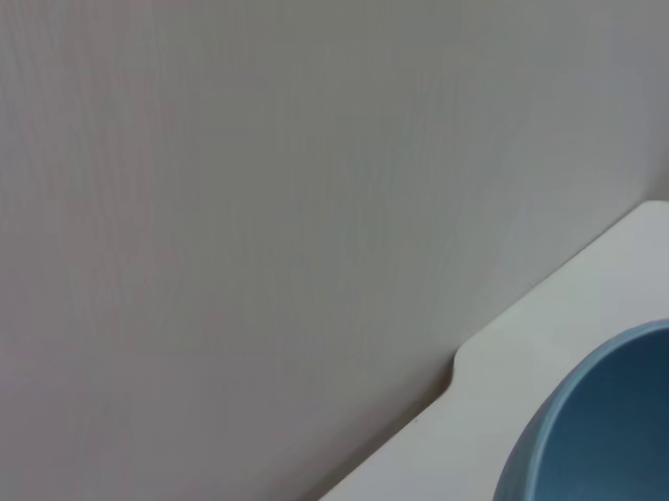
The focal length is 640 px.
> For the spot at [21, 47] and the spot at [295, 269], whose distance to the camera is larger?
spot at [295, 269]
> Is the spot at [434, 399] or is the spot at [50, 254] the farther one from the camera?
spot at [434, 399]
> The spot at [268, 20] closer than the spot at [260, 301]?
yes
> Is the spot at [71, 276] in excess of 50 cm from the lens?
no
> Roughly how far is the spot at [50, 254] from the spot at [434, 399] in the actual scene, in cm?
37.2
